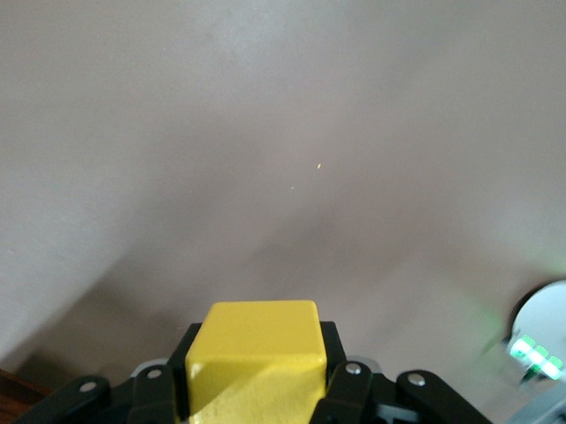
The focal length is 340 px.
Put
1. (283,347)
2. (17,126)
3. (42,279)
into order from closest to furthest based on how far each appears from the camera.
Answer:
1. (283,347)
2. (17,126)
3. (42,279)

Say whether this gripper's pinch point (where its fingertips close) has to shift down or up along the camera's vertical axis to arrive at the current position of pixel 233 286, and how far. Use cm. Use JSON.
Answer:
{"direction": "down", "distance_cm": 4.6}

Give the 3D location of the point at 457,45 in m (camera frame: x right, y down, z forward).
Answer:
(0.218, -0.213, 0.429)

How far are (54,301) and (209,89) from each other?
13.79 inches

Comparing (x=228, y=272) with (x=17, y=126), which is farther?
(x=228, y=272)

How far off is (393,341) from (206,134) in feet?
1.50

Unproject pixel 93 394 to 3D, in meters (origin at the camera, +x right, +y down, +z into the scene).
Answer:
(-0.057, 0.054, 0.101)

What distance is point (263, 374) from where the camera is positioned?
0.382 feet

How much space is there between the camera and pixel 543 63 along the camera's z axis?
1.496 feet

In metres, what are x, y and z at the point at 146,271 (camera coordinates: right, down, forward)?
(-0.189, 0.079, 0.464)

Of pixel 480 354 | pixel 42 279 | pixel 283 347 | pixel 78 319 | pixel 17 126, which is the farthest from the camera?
pixel 480 354

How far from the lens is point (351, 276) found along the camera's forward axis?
0.52m

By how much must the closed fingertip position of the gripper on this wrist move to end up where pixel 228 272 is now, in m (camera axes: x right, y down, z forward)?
(-0.069, 0.024, 0.322)

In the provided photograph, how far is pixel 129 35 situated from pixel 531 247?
2.173 ft

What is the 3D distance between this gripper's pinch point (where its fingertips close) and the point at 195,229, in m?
0.31

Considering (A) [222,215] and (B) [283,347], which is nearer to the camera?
(B) [283,347]

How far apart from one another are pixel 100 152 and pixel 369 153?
13.24 inches

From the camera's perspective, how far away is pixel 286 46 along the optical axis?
0.40 m

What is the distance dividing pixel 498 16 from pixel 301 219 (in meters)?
0.36

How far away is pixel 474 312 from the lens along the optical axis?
1.955 ft

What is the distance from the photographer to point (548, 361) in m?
0.55

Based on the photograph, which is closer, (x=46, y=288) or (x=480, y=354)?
(x=46, y=288)

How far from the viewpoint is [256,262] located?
0.49 metres

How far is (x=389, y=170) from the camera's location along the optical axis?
473mm

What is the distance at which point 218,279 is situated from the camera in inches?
19.20

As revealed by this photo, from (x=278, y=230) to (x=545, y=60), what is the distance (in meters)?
0.43

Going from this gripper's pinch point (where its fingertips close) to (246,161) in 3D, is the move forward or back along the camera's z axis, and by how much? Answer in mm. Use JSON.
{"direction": "forward", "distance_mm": 272}
